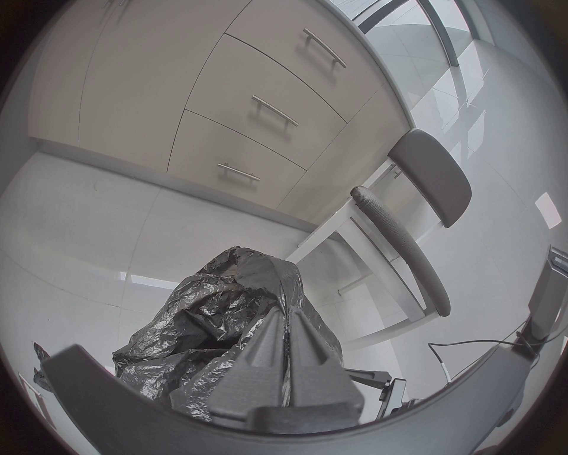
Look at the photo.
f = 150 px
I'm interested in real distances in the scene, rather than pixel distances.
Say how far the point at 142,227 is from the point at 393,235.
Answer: Roughly 65.0 cm.
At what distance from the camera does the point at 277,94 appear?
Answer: Maybe 33.5 cm.
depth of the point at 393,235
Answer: That's 23.7 cm.
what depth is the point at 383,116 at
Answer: Close to 42.1 cm.
